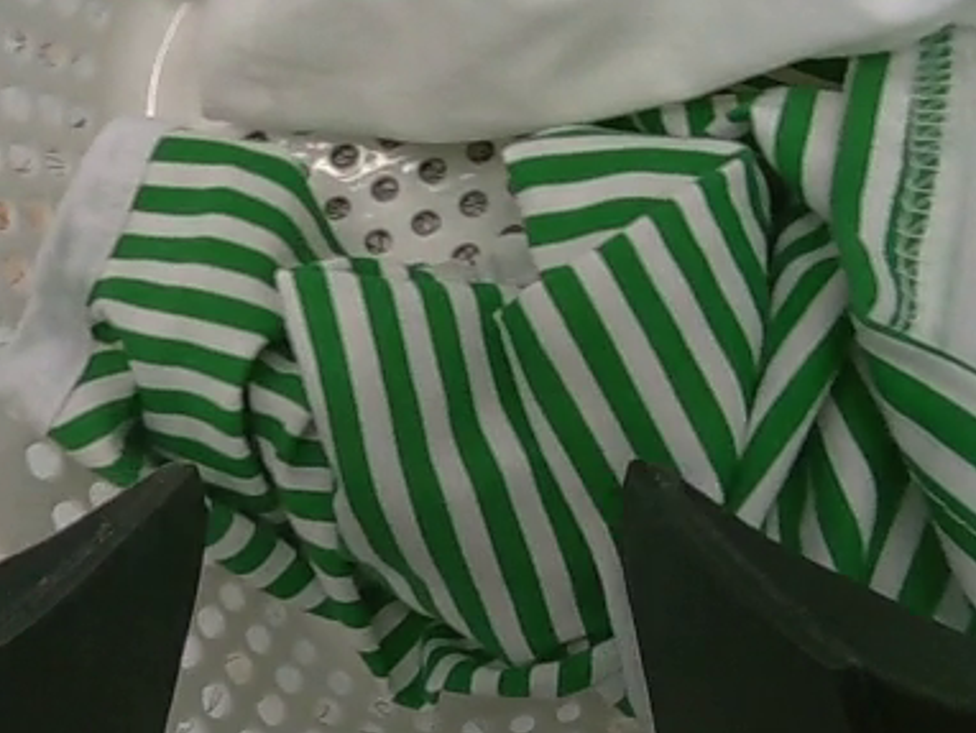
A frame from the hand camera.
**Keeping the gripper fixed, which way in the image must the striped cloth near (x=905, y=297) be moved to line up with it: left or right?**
left

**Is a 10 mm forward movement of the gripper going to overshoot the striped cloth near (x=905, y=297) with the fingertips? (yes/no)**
no

